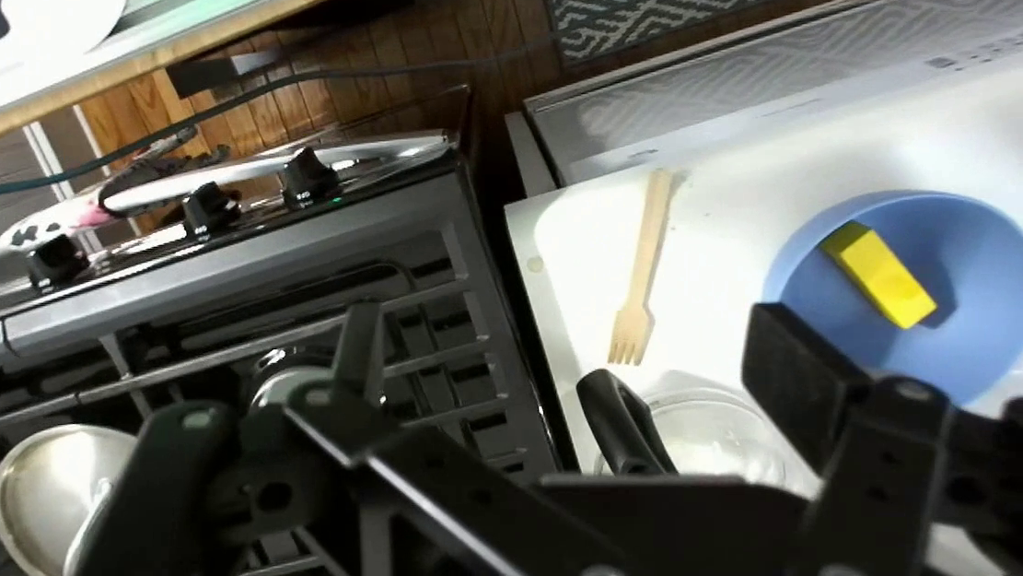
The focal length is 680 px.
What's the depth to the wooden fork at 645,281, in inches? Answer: Roughly 20 inches
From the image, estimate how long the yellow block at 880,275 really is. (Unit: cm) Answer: Roughly 9 centimeters
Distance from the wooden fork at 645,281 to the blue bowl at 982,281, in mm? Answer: Roughly 218 millimeters
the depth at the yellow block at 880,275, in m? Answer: Roughly 0.47 meters
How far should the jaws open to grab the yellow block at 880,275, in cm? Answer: Roughly 3 centimeters
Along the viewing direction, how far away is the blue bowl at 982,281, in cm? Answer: Roughly 46 centimeters
